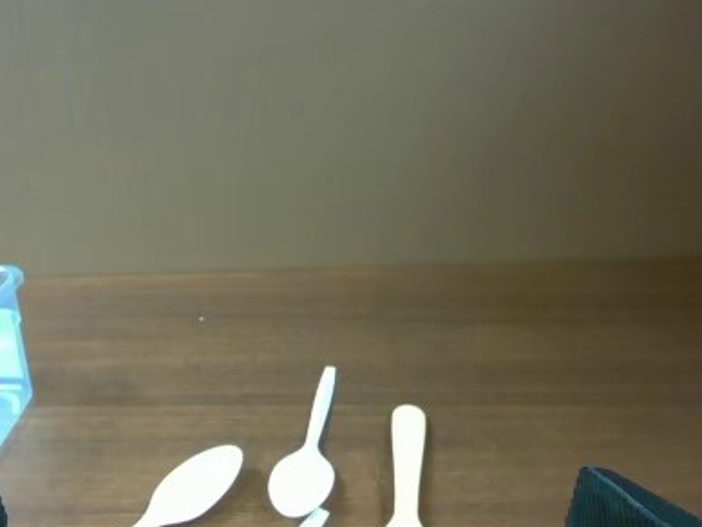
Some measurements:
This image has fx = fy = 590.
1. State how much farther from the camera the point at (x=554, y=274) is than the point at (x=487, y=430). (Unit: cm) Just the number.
23.7
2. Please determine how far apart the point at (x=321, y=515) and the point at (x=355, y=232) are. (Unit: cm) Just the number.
34.7
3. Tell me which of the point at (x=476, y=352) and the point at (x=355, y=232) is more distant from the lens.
point at (x=355, y=232)
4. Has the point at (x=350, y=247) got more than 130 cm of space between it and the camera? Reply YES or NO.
NO
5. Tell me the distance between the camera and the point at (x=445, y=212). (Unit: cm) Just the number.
62.8
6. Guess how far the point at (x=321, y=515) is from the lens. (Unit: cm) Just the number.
32.4
